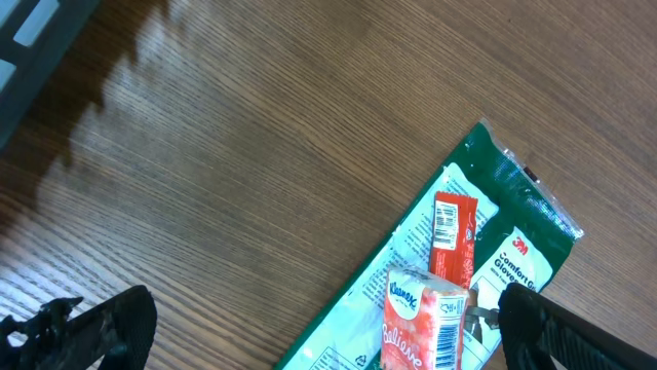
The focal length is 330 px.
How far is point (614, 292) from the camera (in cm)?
29.4
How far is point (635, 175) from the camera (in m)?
0.296
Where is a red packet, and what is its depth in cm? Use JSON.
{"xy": [455, 222], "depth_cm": 23.3}
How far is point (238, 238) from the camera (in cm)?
22.6
